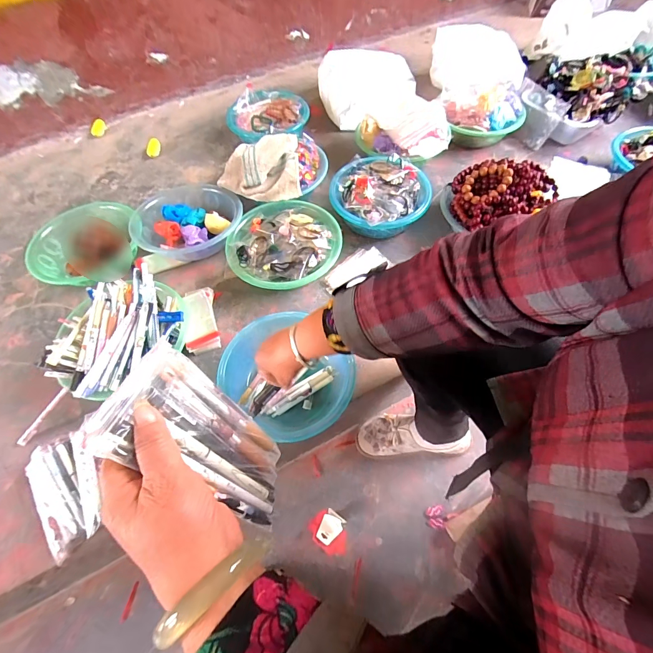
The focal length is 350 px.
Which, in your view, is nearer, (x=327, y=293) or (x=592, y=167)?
(x=327, y=293)

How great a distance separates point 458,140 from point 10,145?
134.2 centimetres

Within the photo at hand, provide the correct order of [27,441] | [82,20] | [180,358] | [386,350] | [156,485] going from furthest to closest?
[82,20], [27,441], [386,350], [180,358], [156,485]

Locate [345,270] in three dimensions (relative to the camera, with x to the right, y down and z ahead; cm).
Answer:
(4.2, -12.0, 74.9)

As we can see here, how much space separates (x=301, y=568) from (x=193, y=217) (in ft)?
2.561

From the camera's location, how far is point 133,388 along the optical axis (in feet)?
0.803

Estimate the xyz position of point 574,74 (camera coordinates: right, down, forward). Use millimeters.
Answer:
(661, -672, 923)

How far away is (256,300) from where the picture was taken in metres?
0.736

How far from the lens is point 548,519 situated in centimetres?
21.4

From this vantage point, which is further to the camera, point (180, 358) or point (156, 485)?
point (180, 358)

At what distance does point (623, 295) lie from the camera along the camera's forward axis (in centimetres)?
21.3

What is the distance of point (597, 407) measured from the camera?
0.702 ft

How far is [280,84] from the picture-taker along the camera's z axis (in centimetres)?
130.9

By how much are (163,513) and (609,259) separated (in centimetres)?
30.4

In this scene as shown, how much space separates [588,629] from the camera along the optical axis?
175 mm

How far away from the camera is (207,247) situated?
0.731m

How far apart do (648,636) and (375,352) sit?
0.280 m

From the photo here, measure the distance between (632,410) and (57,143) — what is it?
1.528 m

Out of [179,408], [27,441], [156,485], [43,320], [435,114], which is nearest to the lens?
[156,485]

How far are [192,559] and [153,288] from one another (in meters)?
0.507

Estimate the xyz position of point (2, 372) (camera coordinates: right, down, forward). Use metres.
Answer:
(-0.639, 0.091, 0.686)

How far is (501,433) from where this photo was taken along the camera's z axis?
1.182ft

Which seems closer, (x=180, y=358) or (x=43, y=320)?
(x=180, y=358)
